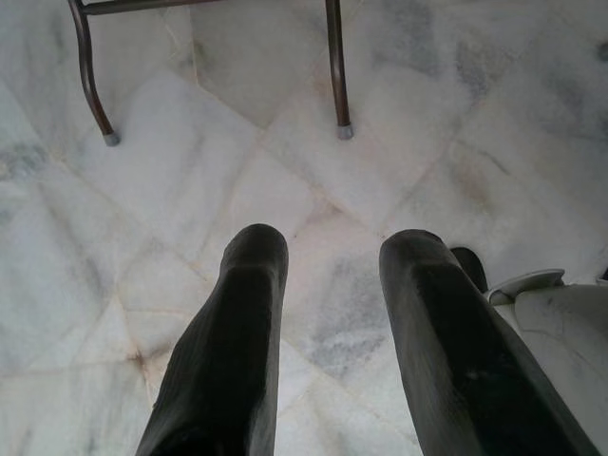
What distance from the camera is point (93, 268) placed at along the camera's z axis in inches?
29.57

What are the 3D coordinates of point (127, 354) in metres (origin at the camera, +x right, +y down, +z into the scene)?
(-0.332, 0.243, 0.731)

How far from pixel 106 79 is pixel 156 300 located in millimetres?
439

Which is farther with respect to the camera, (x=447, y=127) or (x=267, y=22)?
(x=267, y=22)

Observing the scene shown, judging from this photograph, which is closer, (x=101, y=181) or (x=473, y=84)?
(x=473, y=84)

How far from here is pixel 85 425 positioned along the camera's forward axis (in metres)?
0.751

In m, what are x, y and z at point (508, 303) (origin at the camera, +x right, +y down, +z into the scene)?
(0.186, 0.071, 0.354)

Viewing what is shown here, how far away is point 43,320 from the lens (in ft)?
2.539

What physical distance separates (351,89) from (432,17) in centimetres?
17.5

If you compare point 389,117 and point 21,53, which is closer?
point 389,117

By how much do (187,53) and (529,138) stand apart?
60.8cm

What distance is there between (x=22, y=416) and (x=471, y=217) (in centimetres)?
93.3

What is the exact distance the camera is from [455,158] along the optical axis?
62.4 cm

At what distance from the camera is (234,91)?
0.702 m

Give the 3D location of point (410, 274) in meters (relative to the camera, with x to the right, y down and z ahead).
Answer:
(0.022, 0.010, 0.080)

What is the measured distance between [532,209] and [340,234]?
0.300 meters

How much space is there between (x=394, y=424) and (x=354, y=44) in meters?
0.637

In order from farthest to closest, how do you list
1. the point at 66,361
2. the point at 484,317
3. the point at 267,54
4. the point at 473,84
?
the point at 66,361 > the point at 267,54 > the point at 473,84 > the point at 484,317

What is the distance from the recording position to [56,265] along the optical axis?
2.526 feet

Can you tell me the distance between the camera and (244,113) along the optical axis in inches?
27.40

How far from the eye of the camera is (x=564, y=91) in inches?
23.51

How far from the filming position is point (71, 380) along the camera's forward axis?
75.8cm

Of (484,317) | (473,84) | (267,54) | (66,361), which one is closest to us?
(484,317)
